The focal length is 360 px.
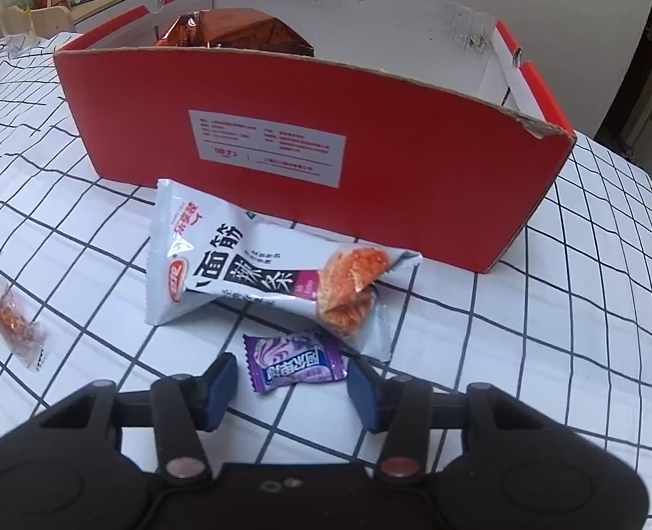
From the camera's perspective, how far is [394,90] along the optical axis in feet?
0.423

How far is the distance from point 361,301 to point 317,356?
33 mm

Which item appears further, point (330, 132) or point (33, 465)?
point (330, 132)

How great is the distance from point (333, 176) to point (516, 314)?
134 millimetres

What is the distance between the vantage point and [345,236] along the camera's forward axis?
21.5 cm

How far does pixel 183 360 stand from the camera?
0.162 meters

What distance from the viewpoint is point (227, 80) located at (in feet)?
0.464

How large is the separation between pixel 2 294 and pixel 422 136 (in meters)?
0.257

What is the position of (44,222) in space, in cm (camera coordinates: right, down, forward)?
(-19.9, -3.3, 20.1)

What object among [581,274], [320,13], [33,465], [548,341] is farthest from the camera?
[320,13]

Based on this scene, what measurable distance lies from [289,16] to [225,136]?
0.210 metres

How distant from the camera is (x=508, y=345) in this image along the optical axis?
0.184 metres

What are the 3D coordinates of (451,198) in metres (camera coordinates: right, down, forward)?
(0.061, -0.032, 0.169)

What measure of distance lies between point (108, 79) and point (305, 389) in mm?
190

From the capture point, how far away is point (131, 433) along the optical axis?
0.444 ft

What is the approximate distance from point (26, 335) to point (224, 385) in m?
0.127

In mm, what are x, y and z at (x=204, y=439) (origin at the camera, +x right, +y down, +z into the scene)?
(-52, 77, 141)

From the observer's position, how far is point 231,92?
0.147 meters

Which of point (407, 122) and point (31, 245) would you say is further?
point (31, 245)

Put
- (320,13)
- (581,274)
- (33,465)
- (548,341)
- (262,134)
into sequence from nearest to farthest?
1. (33,465)
2. (262,134)
3. (548,341)
4. (581,274)
5. (320,13)

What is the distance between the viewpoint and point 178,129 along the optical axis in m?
0.174

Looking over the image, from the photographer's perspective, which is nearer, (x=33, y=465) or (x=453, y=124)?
(x=33, y=465)

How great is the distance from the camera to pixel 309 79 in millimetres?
134
